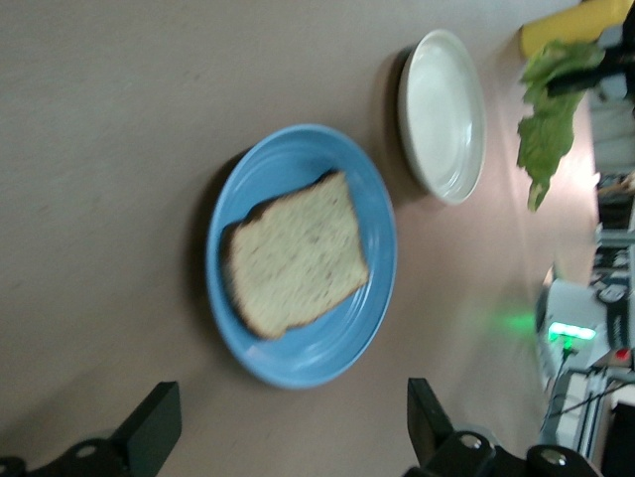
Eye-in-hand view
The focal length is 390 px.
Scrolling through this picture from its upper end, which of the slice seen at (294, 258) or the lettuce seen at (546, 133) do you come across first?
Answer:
the lettuce
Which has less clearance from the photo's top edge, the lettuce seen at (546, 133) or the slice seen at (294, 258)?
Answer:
the lettuce
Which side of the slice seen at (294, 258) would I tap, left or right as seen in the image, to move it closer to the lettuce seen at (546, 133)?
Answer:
left
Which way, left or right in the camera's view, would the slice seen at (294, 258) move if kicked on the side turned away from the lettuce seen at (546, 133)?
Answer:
right
